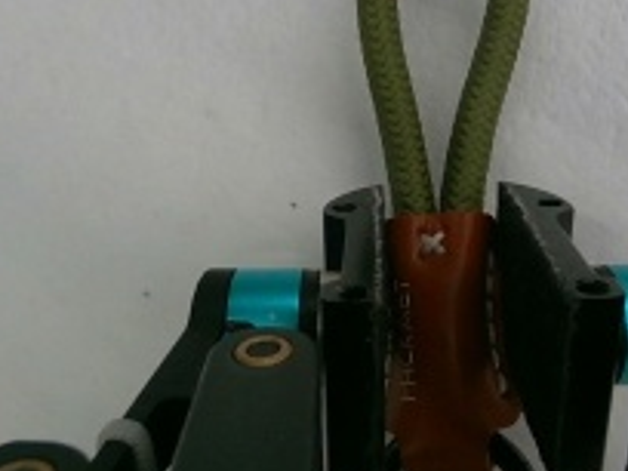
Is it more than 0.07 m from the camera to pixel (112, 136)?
yes
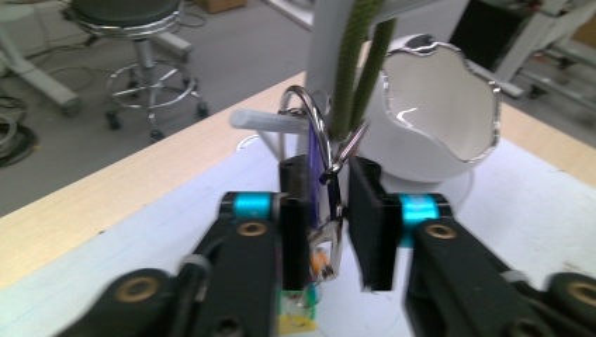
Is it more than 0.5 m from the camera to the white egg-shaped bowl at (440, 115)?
no
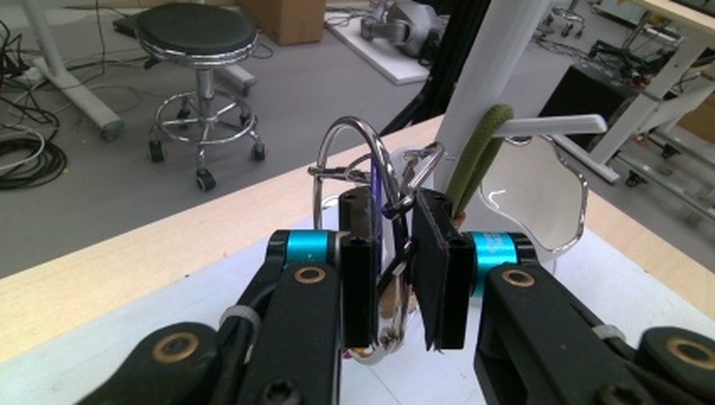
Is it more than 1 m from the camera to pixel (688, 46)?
yes
